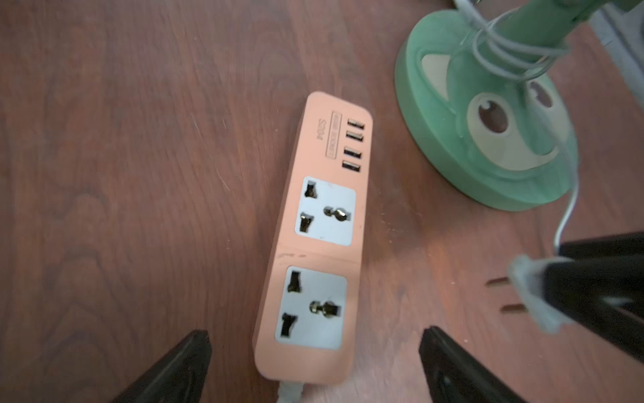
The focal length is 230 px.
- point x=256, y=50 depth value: 18.0 cm
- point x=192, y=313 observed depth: 12.2 cm
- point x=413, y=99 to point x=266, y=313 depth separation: 8.6 cm
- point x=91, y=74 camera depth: 14.0 cm
